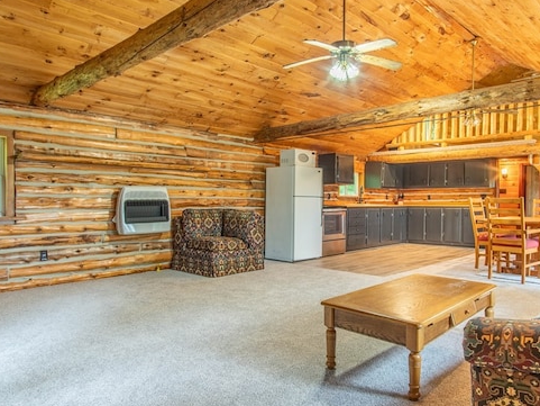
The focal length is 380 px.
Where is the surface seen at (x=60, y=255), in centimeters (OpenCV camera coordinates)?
(-273, 69, 519)

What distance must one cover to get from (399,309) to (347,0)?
3.86 meters

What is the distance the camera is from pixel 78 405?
2.11 meters

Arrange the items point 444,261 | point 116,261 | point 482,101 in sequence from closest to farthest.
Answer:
point 482,101 < point 116,261 < point 444,261

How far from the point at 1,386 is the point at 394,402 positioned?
228cm

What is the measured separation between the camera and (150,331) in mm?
3269

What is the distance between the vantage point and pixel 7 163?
478 cm

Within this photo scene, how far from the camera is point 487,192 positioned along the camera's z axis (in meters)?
9.06

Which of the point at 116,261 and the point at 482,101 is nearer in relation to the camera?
the point at 482,101

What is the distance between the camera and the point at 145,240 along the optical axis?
595 centimetres

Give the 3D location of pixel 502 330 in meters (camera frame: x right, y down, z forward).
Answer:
(0.86, 0.47, 1.36)

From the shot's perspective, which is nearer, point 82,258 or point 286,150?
point 82,258

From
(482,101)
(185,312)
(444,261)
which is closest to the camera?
(185,312)

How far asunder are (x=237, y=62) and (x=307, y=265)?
3.32 metres

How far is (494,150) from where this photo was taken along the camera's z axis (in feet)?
26.7

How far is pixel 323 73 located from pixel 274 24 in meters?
1.46

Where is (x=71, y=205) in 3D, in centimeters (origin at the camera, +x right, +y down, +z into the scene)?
(-262, 3, 527)

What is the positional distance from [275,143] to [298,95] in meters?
1.53

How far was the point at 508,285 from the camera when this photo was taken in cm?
474

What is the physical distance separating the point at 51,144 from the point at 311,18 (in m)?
3.62

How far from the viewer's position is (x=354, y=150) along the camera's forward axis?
368 inches

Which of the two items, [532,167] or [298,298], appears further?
[532,167]

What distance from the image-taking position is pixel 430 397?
2.09m
